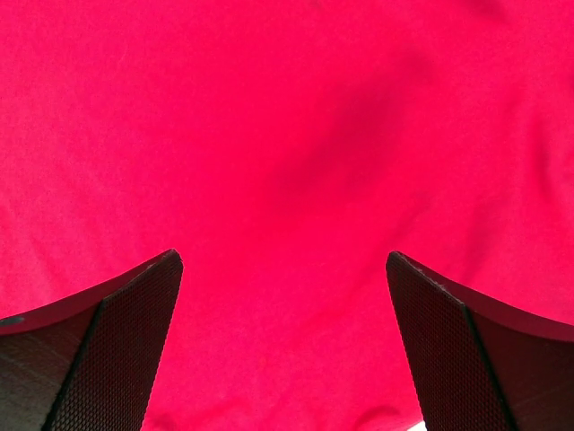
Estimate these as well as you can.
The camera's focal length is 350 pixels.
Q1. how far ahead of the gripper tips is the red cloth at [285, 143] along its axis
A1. 102 millimetres

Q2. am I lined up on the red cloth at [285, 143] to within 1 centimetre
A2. No

